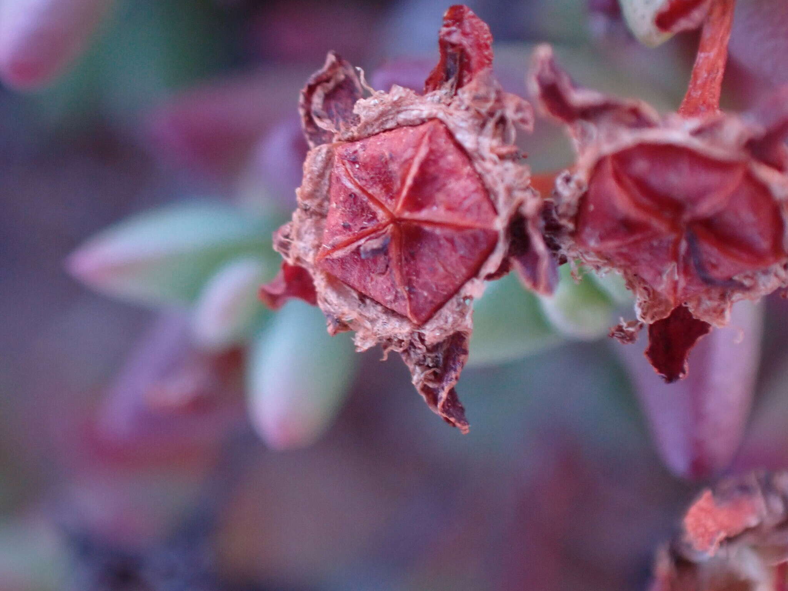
- length the star-shaped seed capsule at column 414, row 208 please
Use millimeters.
- About 11 millimeters.
